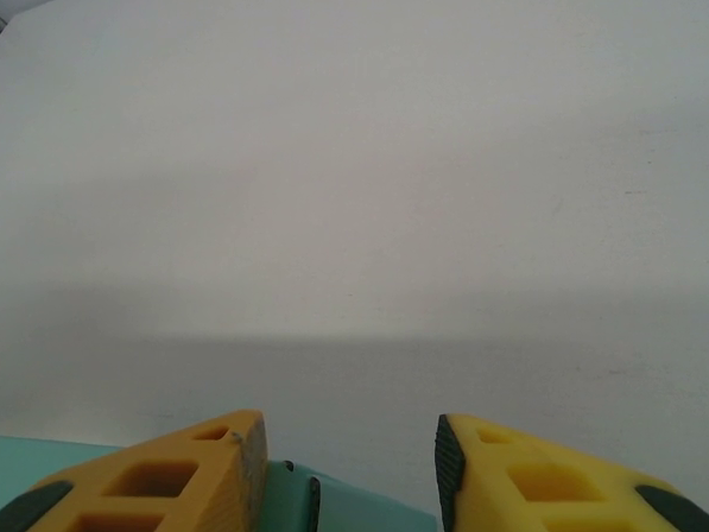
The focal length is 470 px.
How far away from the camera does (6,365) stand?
30.8 centimetres

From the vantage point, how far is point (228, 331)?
0.25m

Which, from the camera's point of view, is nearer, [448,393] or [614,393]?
[614,393]

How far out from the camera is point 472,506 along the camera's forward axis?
71mm

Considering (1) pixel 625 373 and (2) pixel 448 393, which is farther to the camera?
(2) pixel 448 393

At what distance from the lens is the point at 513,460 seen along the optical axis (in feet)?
0.23

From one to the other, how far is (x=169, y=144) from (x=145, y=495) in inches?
13.01

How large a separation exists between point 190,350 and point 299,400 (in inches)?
3.02

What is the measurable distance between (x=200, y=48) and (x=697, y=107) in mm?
374

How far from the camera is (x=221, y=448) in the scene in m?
0.07

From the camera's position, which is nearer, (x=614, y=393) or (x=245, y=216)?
(x=614, y=393)

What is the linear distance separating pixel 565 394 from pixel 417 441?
0.196 feet

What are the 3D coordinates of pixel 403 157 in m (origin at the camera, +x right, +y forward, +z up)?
(0.027, 0.259, 0.061)

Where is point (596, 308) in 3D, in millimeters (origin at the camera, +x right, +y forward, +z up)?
(96, 184, -17)

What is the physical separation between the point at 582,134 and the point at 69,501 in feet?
0.78

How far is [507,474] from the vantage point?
0.07 metres

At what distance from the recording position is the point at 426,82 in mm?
280

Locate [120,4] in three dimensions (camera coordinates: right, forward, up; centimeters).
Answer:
(-27.1, 53.0, 30.4)

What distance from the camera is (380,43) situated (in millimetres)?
314

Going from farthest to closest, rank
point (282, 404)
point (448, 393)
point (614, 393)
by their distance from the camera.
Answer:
point (282, 404), point (448, 393), point (614, 393)

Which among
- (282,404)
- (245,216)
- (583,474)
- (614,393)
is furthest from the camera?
(245,216)

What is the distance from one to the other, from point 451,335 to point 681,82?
0.526 ft

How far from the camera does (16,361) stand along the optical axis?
0.31 m
